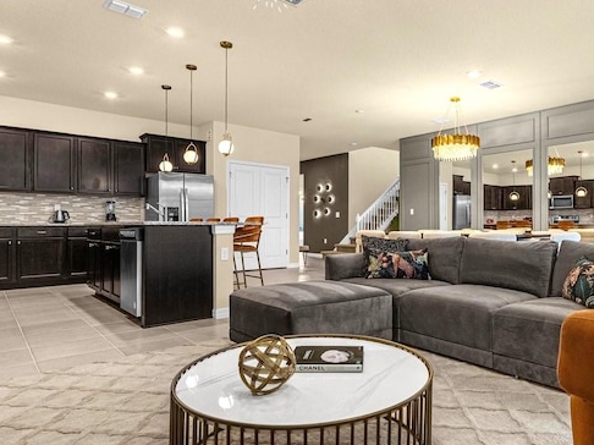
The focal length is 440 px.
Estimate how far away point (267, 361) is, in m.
1.429
